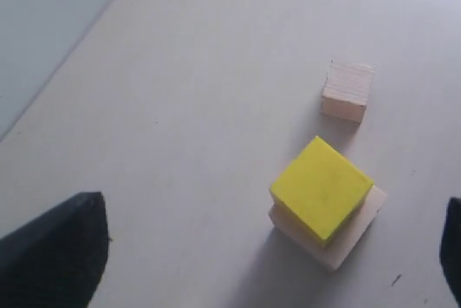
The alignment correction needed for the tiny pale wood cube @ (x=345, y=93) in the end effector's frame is 7.4 centimetres right and 7.2 centimetres down.
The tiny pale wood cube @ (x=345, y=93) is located 35.7 centimetres from the end effector's fingertips.
